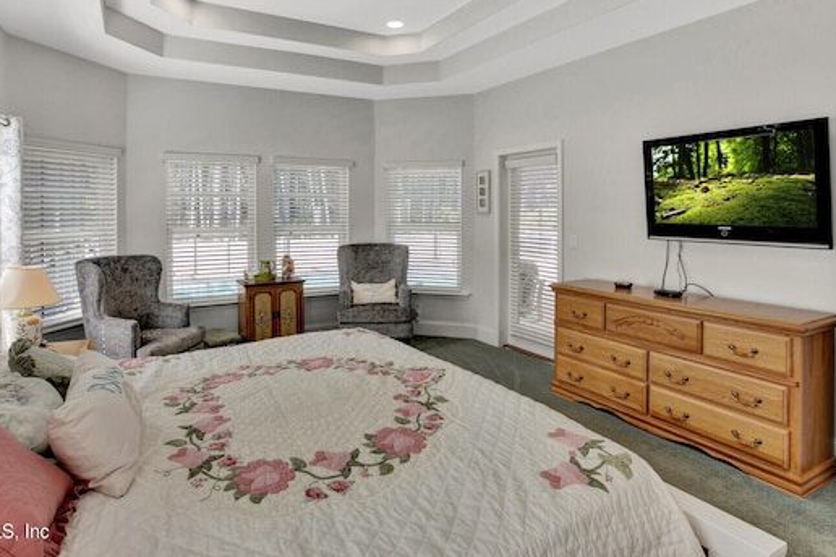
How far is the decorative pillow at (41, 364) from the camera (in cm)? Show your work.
Edges: (8, 351), (71, 378)
Real size ≈ 24.3 cm
Size in the image = √((71 - 8)² + (378 - 351)²) = 69 px
Focal length ≈ 510 px
Distance = focal length × real size / size in the image = 510 × 24.3 / 69 = 179.6 cm
